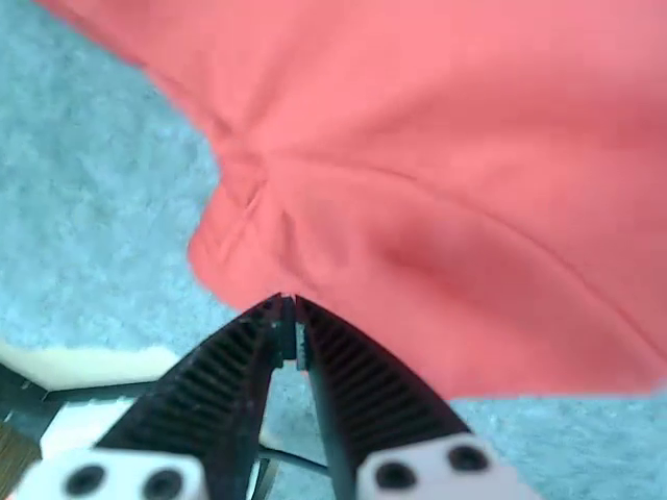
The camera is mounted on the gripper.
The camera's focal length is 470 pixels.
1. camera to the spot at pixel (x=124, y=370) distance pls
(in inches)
8.1 inches
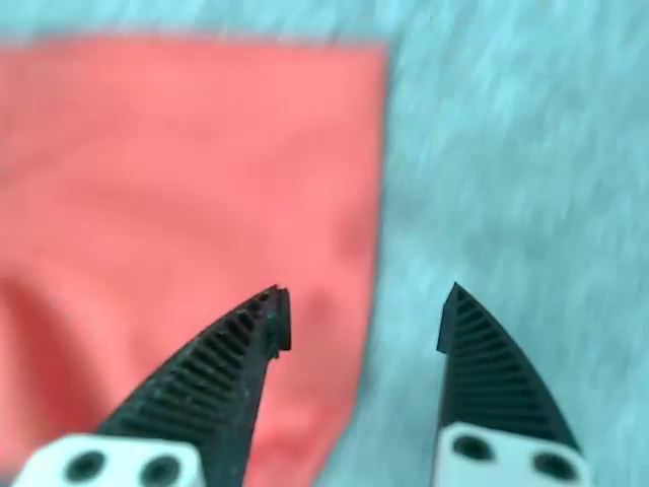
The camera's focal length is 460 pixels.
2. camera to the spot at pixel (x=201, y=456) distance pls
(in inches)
3.1 inches
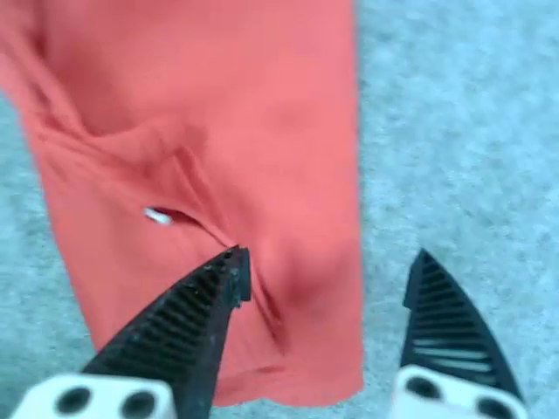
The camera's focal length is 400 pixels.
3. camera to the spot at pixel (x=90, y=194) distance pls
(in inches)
6.5 inches
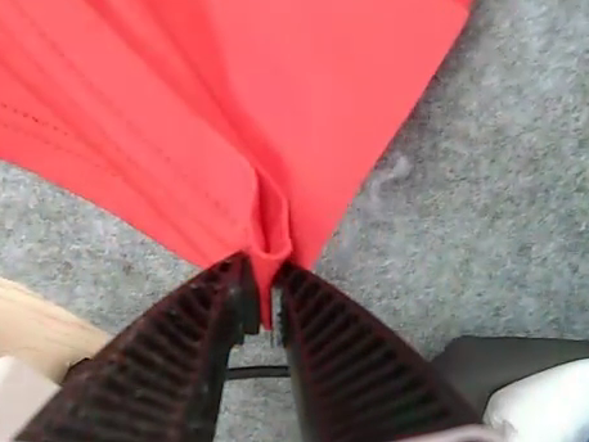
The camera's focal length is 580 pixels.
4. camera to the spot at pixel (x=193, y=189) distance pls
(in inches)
6.4 inches
